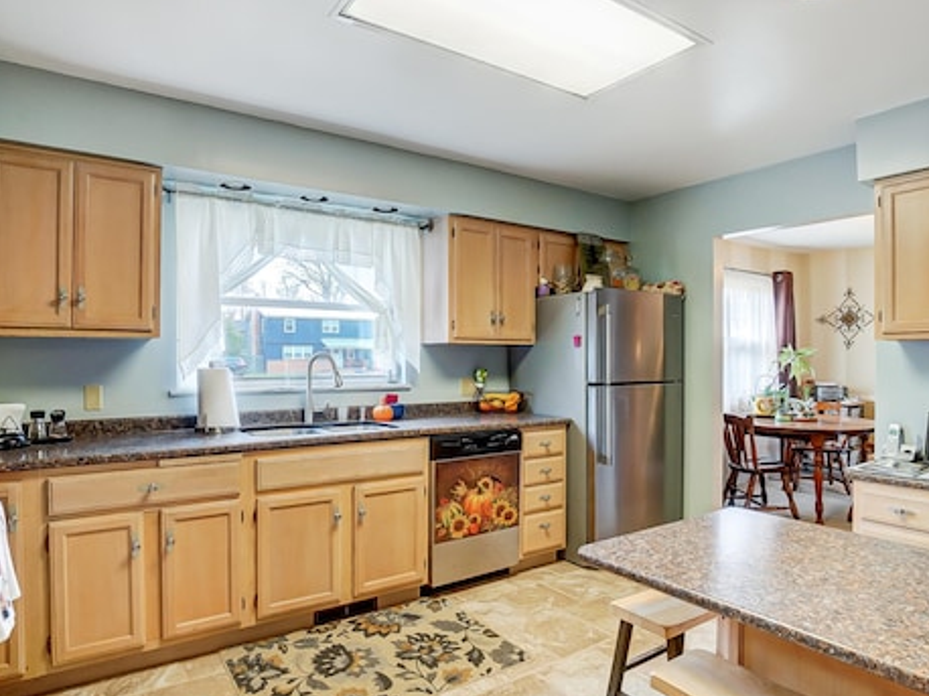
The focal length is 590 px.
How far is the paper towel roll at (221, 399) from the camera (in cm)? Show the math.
Opposite edges: (218, 367), (218, 432)
Actual size ≈ 32.3 cm
Size in pixels = 432 - 367 = 65 px
Distance from the camera = focal length * actual size / size in pixels = 590 * 32.3 / 65 = 293.2 cm
